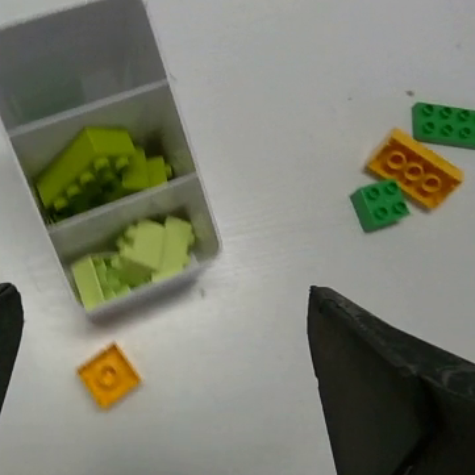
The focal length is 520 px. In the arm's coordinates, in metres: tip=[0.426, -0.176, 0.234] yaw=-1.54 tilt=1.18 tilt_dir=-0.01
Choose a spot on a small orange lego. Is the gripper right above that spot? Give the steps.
Small orange lego: pixel (109, 375)
Going straight down, the gripper lands at: (139, 355)
Error right in the image: about -0.019 m
Error up in the image: about -0.014 m
Image right, in the arm's axes = (cos(yaw), sin(yaw)) = (cos(-1.54), sin(-1.54)) = (0.031, -1.000)
Image up, in the arm's axes = (-sin(yaw), cos(yaw)) = (1.000, 0.031)
Move = error right * image right + error up * image up = -0.019 * (0.031, -1.000) + (-0.014) * (1.000, 0.031) = (-0.015, 0.019) m
Target = tip + move = (0.426, -0.176) + (-0.015, 0.019) = (0.411, -0.157) m
Length of the move = sqrt((-0.015)^2 + 0.019^2) = 0.024 m
Lined up (within 0.02 m)? 0.024 >= 0.02, so no
